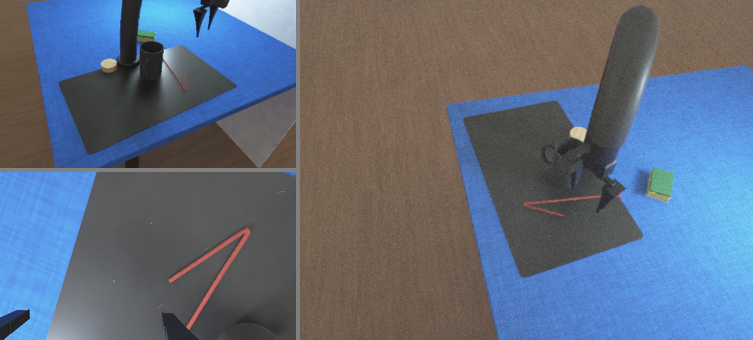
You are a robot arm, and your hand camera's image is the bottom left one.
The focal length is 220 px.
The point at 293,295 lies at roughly 26.0 cm from the camera.
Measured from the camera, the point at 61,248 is 25.8 cm away.
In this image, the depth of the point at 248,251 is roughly 25.4 cm.
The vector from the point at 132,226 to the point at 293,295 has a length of 20.1 cm.
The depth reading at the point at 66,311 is 26.4 cm.
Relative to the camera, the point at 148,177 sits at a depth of 24.6 cm.
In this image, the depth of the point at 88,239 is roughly 25.4 cm.
